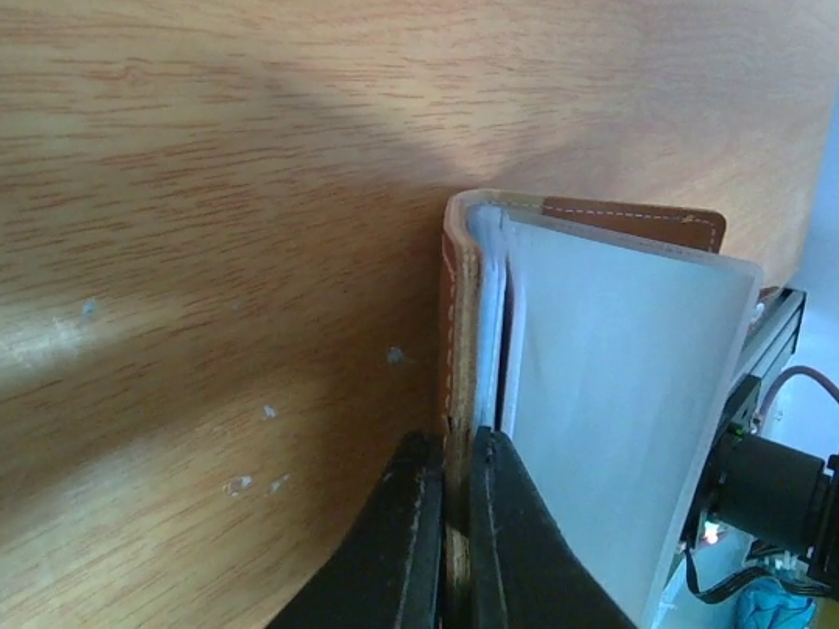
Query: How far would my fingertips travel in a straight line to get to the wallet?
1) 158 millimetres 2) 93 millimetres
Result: 2
